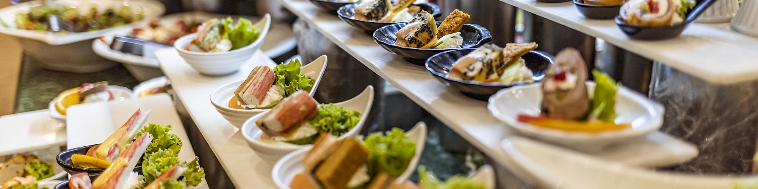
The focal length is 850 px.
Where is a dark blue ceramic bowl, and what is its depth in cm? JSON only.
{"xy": [482, 87], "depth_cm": 68.7}
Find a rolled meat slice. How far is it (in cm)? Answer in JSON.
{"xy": [566, 87], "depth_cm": 60.7}
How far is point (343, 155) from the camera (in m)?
0.62
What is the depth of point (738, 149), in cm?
73.7
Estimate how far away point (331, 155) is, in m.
0.63
